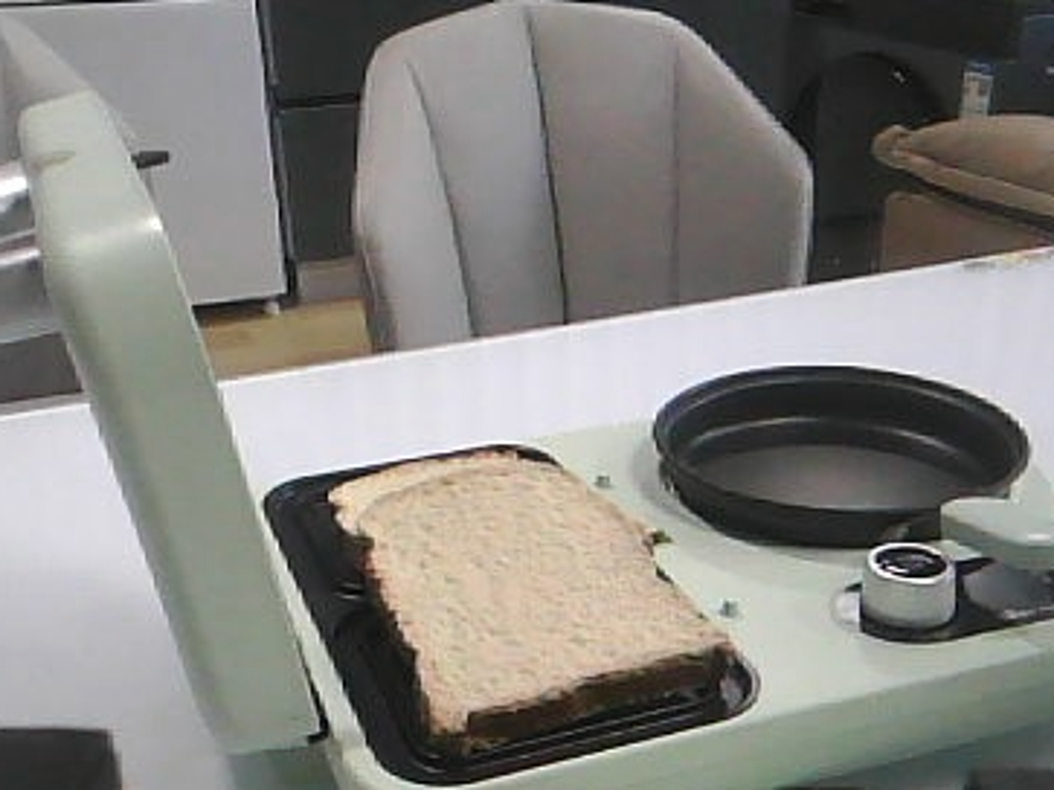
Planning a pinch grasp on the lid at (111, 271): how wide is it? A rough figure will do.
around 32 mm
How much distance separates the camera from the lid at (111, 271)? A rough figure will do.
around 349 mm
